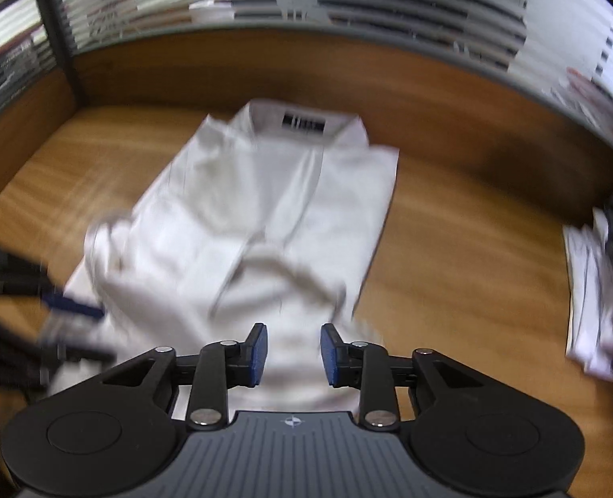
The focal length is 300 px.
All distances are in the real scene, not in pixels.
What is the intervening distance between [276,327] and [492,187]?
10.89 inches

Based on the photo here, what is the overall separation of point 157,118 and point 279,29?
23.3cm

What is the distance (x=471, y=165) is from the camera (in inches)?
11.24

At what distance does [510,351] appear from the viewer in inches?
7.50

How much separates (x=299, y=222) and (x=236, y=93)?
214 millimetres

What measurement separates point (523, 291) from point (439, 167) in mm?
161

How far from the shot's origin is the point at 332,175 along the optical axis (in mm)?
277

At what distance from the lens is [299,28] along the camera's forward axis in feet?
0.747

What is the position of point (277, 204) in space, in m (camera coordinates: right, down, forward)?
(-0.025, -0.039, 0.262)

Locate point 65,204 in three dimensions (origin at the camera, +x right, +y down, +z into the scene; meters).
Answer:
(-0.306, -0.062, 0.286)

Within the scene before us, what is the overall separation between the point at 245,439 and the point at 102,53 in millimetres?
564

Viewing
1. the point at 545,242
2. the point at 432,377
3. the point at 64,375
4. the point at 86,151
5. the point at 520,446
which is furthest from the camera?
the point at 86,151

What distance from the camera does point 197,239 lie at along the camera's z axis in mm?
246

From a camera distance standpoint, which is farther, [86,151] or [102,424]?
[86,151]

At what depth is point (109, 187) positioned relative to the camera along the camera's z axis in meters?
0.293

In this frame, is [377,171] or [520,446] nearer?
[520,446]

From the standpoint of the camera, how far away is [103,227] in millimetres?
260

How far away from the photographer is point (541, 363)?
18.2 cm

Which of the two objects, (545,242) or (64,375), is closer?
(64,375)

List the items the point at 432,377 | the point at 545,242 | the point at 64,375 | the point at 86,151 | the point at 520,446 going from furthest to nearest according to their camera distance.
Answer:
1. the point at 86,151
2. the point at 545,242
3. the point at 64,375
4. the point at 432,377
5. the point at 520,446

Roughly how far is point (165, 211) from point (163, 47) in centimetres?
24.8

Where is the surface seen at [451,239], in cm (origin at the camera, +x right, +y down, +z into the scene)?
(13.1, -0.9, 24.8)

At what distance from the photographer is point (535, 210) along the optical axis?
0.886 feet
